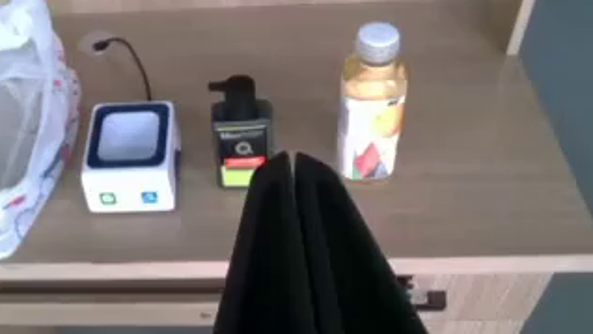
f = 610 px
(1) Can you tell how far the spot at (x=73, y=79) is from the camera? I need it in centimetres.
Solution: The depth is 74.1 centimetres.
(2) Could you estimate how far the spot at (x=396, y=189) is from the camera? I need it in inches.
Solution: The spot at (x=396, y=189) sits about 27.4 inches away.
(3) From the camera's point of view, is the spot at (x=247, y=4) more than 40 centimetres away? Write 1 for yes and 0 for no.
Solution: 1
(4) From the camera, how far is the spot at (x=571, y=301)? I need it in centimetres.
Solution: It's 151.8 centimetres away.
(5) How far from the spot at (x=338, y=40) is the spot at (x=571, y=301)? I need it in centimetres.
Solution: Around 102.6 centimetres.
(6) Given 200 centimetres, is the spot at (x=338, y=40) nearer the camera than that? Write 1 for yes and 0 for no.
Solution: 1
